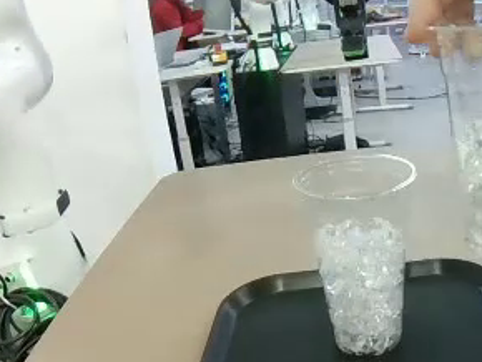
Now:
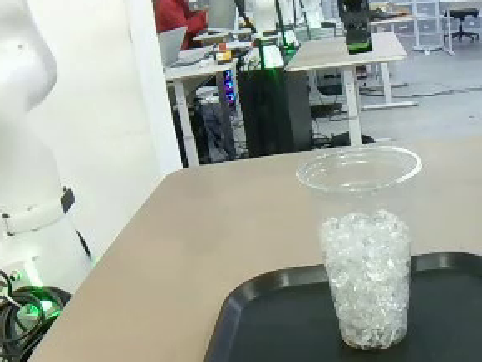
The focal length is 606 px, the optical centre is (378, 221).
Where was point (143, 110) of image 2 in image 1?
[139, 111]
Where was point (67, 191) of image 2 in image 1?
[62, 193]
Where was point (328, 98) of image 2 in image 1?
[323, 100]
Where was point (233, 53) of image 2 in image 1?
[228, 55]
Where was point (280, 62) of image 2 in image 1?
[275, 64]
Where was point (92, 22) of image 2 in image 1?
[88, 23]
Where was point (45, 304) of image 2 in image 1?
[40, 306]
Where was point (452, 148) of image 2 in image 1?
[447, 153]
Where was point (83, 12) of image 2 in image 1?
[80, 13]
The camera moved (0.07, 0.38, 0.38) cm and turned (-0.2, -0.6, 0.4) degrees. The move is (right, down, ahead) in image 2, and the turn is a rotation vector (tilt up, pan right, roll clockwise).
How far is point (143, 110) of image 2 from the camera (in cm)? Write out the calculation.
In image 1: (139, 111)
Lens distortion: too large to triangulate
Depth by eye ≈ 182.7 cm
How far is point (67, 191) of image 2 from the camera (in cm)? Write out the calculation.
In image 1: (62, 193)
Lens distortion: too large to triangulate
Depth by eye ≈ 84.1 cm
